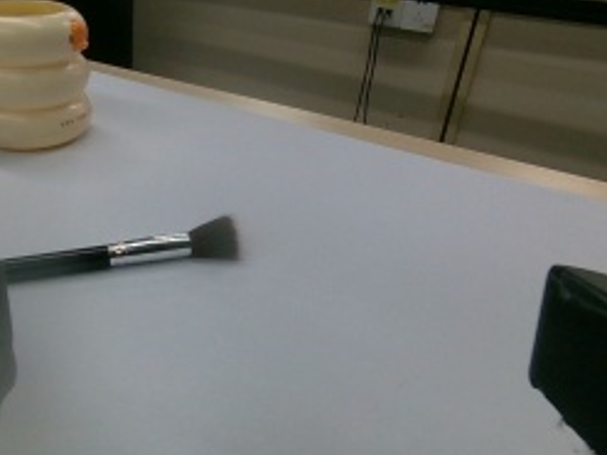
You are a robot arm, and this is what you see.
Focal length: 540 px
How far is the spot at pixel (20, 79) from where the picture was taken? Roughly 14.2 in.
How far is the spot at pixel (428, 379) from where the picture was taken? Roughly 9.5 in.
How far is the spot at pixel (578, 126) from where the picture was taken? Roughly 58.4 in.
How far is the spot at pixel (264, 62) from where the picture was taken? Roughly 65.2 in.
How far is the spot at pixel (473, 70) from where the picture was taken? Roughly 58.7 in.
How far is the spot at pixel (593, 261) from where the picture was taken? Roughly 13.9 in.
